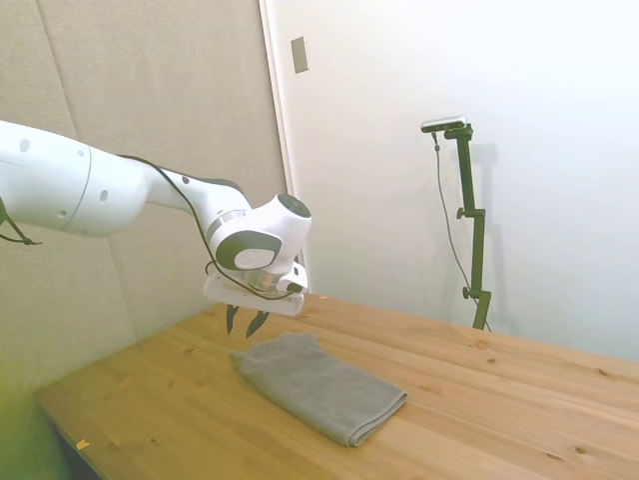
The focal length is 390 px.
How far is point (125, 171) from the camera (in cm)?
48.9
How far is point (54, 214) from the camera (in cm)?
43.2
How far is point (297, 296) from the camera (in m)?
0.78
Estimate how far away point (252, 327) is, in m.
0.84
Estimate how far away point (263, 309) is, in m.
0.80
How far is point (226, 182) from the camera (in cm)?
70.9
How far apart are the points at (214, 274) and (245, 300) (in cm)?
8.4
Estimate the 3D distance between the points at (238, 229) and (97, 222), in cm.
20.4
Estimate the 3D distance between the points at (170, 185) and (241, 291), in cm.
25.2
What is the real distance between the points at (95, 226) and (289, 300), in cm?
41.2
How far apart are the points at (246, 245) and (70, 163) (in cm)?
26.4
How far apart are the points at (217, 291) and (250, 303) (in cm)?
7.1
